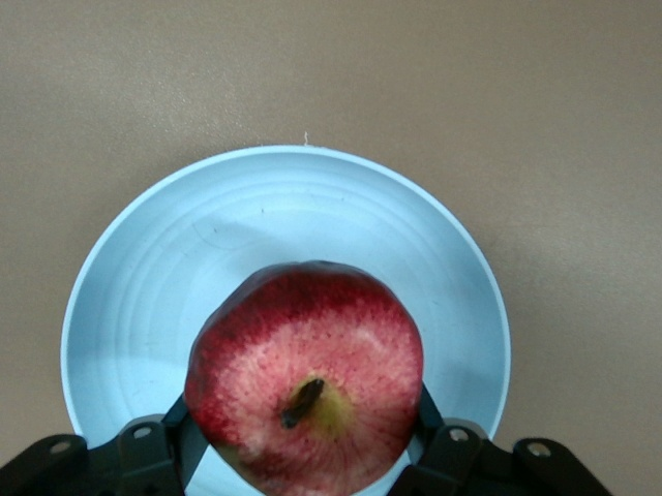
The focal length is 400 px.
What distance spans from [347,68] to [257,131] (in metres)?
0.050

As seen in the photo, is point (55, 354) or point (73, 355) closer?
point (73, 355)

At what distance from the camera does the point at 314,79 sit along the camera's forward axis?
0.598 feet

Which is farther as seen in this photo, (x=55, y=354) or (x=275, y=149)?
(x=55, y=354)

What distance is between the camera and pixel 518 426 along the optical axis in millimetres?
218

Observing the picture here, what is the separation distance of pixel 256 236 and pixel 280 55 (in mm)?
83

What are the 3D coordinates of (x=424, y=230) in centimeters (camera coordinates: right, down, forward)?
(4.1, -1.0, 18.3)

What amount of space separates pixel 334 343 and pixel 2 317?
0.180 meters

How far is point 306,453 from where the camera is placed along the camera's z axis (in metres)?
0.109

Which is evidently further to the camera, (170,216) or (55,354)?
(55,354)

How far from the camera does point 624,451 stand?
224mm

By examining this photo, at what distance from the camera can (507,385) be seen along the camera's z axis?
0.189 meters

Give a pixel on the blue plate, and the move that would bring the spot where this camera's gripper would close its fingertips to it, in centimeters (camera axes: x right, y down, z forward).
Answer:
[207,248], offset (-4.8, -6.4, 2.0)

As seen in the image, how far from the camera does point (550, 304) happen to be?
0.680ft

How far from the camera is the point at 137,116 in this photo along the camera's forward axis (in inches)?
7.10

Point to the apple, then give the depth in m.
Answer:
(306, 399), 0.108 m

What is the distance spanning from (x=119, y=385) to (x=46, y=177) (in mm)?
102

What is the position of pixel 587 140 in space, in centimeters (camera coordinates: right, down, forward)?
(12.4, -5.5, 19.4)

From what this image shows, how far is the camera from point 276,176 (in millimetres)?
176
